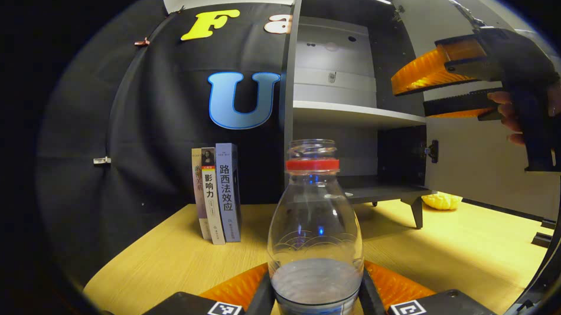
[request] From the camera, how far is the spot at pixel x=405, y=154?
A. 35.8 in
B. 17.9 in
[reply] B.
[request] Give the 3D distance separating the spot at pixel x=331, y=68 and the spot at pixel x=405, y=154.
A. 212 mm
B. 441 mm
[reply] B.
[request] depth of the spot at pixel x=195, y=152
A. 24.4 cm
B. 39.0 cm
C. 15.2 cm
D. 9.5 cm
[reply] B.
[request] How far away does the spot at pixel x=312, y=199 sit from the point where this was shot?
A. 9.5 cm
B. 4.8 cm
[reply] A.
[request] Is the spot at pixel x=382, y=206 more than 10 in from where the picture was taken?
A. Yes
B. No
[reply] A.
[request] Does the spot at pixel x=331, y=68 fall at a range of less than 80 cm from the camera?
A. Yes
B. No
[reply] A.
